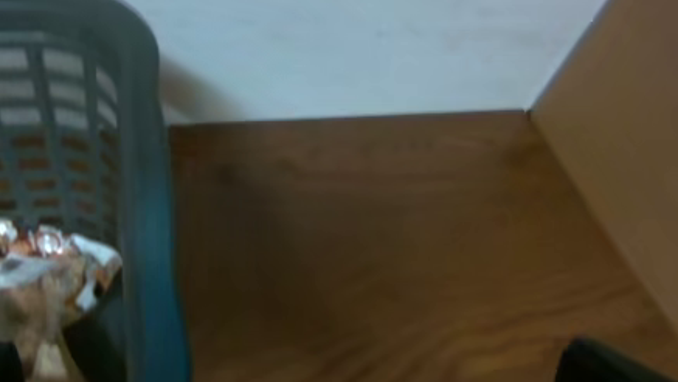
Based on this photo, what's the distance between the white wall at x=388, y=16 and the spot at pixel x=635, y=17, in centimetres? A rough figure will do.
28 centimetres

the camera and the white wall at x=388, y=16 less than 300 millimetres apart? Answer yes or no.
No

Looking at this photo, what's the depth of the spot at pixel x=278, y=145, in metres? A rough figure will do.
0.63 metres

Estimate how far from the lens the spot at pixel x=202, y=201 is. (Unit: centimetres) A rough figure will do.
55 centimetres

